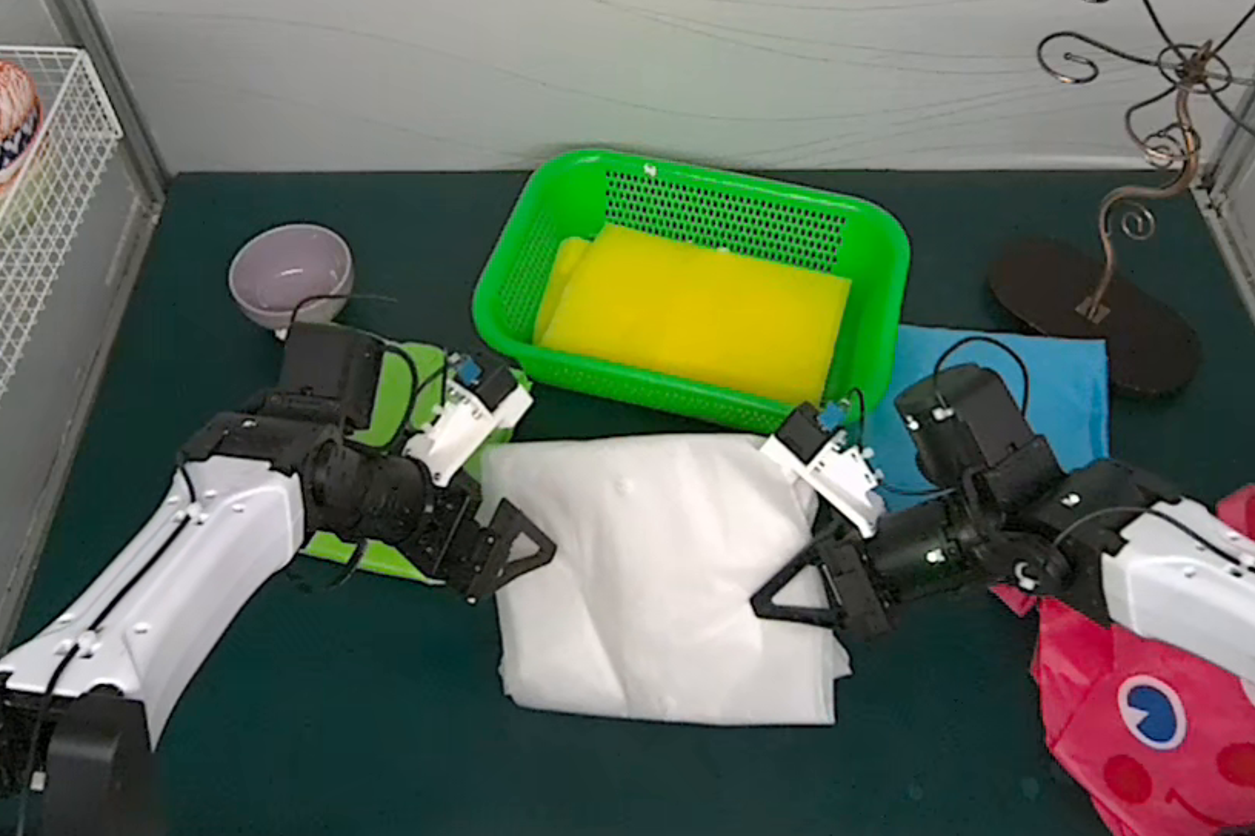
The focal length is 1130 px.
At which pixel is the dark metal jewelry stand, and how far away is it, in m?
(1114, 317), 1.097 m
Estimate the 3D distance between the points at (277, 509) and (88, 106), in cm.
37.0
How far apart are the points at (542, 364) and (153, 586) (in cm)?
54.6
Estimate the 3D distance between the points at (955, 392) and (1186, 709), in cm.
39.3
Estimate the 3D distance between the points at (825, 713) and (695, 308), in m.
0.450
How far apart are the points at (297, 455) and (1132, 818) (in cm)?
64.2
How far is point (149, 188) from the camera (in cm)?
123.9
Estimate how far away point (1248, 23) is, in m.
0.898
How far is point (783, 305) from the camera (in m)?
1.100
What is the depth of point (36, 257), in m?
0.716
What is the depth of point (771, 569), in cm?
76.1
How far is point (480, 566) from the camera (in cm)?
75.1
